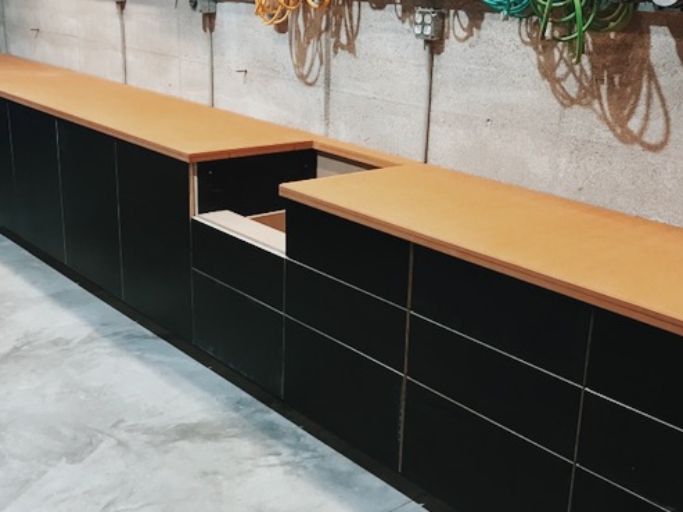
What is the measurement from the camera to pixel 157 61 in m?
4.30

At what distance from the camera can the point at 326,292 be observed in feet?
8.13

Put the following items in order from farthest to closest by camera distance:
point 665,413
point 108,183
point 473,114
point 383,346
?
point 108,183 > point 473,114 > point 383,346 > point 665,413

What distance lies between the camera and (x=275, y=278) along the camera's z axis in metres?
2.68

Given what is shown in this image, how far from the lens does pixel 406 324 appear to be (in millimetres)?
2226

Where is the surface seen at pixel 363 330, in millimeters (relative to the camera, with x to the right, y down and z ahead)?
(61, 200, 2365)

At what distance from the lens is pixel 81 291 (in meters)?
4.03

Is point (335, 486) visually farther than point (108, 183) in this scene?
No

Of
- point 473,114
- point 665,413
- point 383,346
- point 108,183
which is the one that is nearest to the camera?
point 665,413

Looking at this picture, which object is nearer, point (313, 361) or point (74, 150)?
point (313, 361)

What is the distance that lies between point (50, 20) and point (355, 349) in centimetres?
367

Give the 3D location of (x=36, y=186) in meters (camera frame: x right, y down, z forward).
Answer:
(-1.36, -0.32, 4.03)

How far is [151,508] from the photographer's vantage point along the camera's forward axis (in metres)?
2.43

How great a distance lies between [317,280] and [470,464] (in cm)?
69

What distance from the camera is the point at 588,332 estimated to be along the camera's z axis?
1777mm

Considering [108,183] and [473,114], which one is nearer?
[473,114]

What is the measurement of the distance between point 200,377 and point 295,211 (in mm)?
975

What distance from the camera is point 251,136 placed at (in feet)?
10.8

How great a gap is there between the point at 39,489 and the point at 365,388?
37.6 inches

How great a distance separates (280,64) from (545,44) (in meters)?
1.37

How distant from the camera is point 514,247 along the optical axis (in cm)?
202

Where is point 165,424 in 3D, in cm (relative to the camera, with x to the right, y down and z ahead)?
(-56, 54, 288)

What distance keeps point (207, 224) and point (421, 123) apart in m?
0.80
